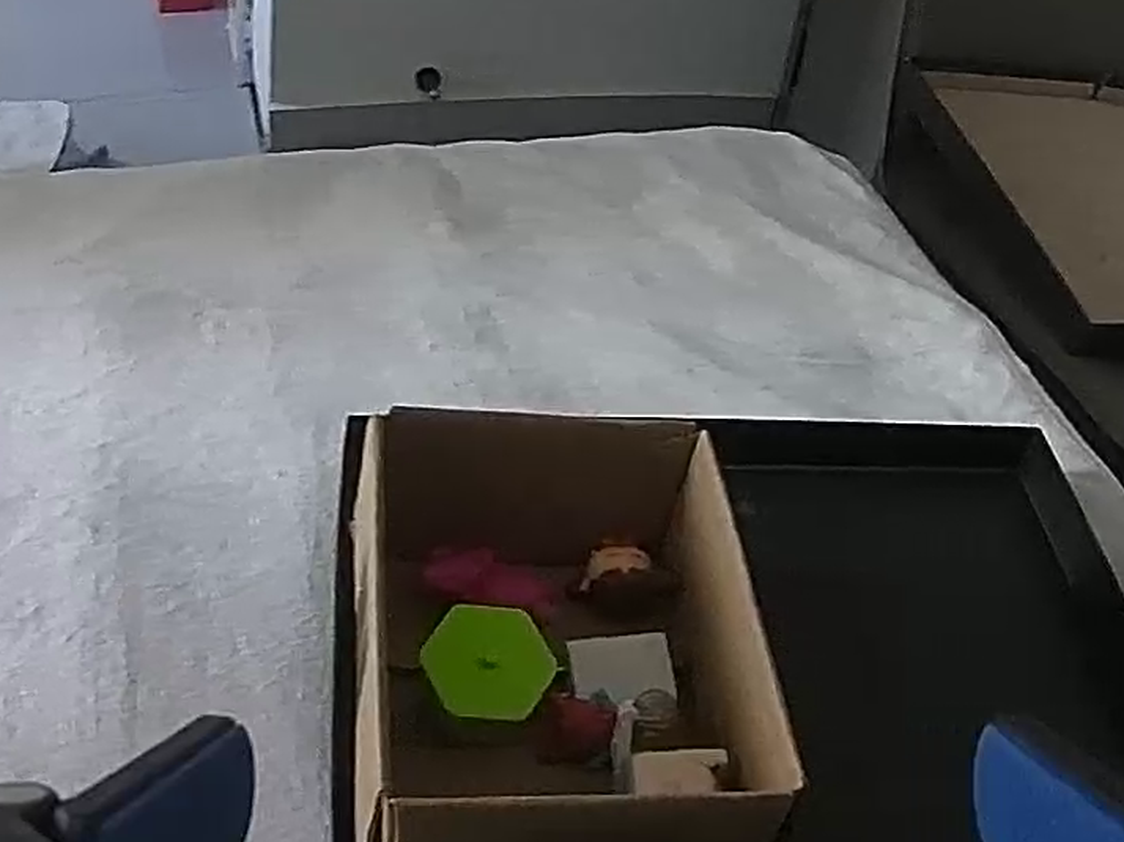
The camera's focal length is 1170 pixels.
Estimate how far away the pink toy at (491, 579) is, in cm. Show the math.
True size ≈ 5.8 cm
Opposite edges: (423, 565), (557, 593)
Size in the image = √((557 - 423)² + (593 - 565)²) = 137 px
Depth = focal length × true size / size in the image = 1170 × 5.8 / 137 = 49.5 cm
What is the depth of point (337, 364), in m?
0.664
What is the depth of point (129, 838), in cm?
10.0
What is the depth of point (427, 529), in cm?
51.3
